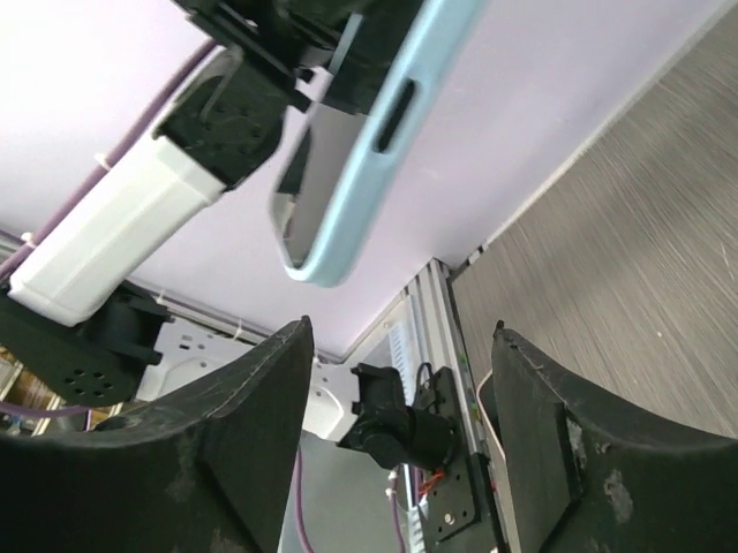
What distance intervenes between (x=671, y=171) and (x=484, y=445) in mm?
344

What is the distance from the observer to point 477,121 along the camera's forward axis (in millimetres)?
648

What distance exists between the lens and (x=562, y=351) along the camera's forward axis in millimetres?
489

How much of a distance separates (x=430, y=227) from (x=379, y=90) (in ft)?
2.075

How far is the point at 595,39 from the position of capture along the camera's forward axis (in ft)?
1.909

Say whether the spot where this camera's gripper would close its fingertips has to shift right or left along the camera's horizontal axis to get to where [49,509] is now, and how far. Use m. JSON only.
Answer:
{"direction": "left", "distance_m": 0.039}

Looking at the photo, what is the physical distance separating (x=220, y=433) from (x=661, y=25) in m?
0.693

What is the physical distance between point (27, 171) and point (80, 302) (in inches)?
16.03

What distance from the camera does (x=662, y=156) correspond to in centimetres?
48.0

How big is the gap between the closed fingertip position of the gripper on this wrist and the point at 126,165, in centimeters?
25.1

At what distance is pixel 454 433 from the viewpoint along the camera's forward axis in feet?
1.840

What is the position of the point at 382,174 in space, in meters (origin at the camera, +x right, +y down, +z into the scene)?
(0.004, -0.026, 0.128)

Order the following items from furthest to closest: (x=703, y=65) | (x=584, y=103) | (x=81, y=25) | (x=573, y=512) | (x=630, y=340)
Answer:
(x=584, y=103) → (x=81, y=25) → (x=703, y=65) → (x=630, y=340) → (x=573, y=512)

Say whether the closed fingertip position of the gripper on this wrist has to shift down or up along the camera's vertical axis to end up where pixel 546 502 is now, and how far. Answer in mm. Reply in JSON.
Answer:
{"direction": "down", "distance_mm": 23}

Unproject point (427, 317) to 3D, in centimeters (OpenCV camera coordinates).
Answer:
(8.8, 6.1, 73.6)

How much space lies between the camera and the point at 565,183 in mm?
593

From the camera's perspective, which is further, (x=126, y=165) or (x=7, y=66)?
(x=7, y=66)

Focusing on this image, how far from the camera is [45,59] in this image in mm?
586

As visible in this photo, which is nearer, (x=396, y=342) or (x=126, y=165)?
(x=126, y=165)

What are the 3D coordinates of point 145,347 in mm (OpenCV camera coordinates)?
(-185, 59, 430)

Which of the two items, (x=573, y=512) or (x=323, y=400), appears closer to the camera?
(x=573, y=512)

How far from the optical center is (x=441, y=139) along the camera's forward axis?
0.663m

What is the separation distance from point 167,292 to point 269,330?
174 millimetres

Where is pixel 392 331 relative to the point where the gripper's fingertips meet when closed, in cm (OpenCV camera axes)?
(3.0, 7.1, 65.5)

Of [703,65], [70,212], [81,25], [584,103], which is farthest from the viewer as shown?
[584,103]

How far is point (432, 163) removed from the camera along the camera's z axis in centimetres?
68.5

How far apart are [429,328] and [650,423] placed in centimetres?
65.1
